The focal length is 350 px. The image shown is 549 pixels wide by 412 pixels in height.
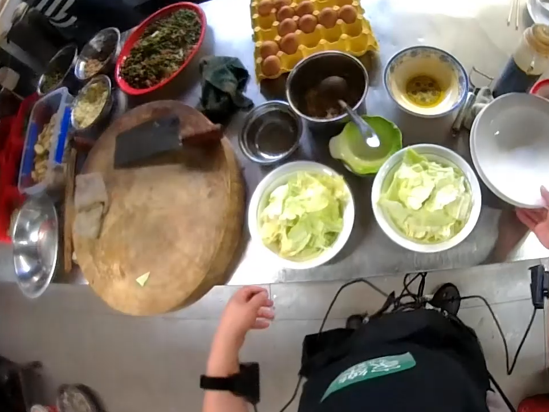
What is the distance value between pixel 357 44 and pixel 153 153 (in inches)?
20.29

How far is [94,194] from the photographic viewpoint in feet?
2.521

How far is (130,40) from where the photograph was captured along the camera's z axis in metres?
0.999

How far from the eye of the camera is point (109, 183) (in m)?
0.800

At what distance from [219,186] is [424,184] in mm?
386

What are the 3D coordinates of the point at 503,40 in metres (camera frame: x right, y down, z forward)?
(0.540, -0.430, 0.666)

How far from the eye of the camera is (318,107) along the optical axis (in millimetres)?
681

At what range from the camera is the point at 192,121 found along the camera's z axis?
0.738 m

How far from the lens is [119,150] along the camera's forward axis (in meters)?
0.798

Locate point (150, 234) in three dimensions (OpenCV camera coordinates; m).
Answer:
(-0.271, 0.058, 0.723)

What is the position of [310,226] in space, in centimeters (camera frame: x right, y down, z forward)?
(6.4, 3.6, 61.6)

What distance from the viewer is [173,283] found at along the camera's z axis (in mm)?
691

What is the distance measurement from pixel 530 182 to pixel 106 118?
1.114m

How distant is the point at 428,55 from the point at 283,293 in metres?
1.175

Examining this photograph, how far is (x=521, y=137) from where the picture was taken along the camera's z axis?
55.9cm

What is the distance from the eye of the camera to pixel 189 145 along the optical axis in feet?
2.357

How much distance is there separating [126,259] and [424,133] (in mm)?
704
